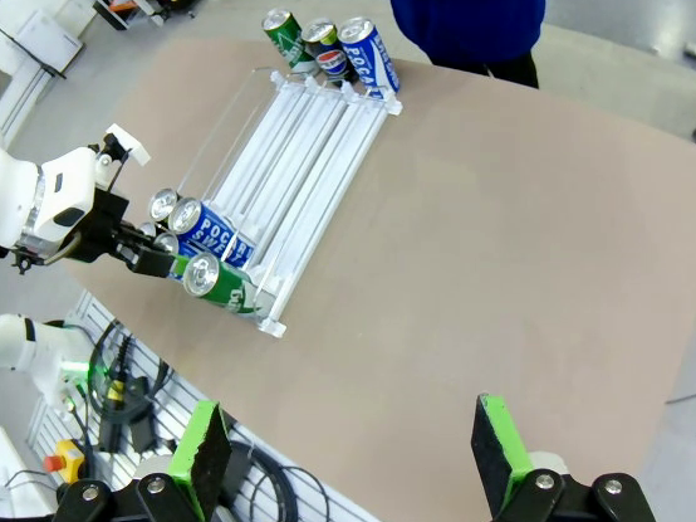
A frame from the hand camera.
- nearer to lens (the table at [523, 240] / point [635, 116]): The table at [523, 240].
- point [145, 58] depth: 265.6 centimetres.
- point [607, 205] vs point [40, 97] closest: Point [607, 205].
